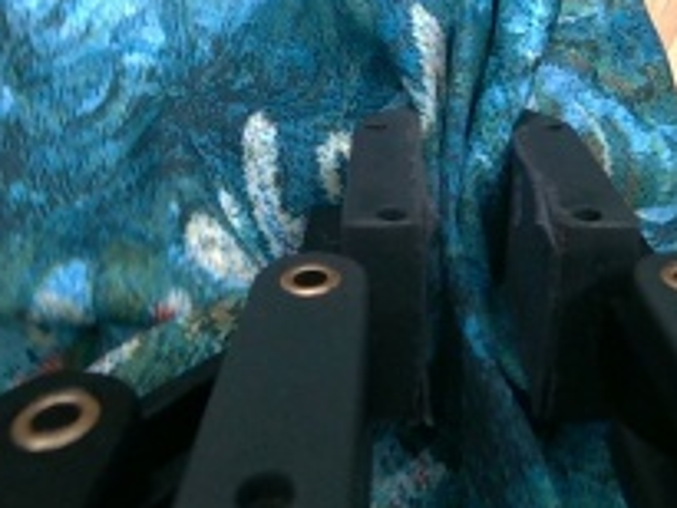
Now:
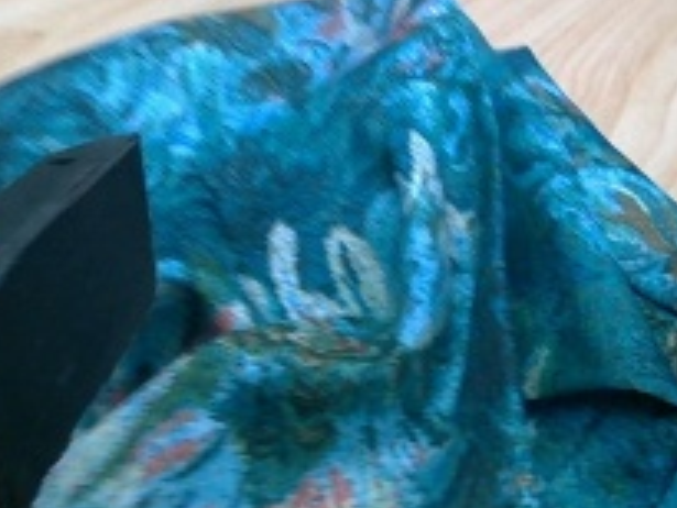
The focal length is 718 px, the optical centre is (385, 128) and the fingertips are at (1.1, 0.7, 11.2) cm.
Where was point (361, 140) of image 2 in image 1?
[347, 24]
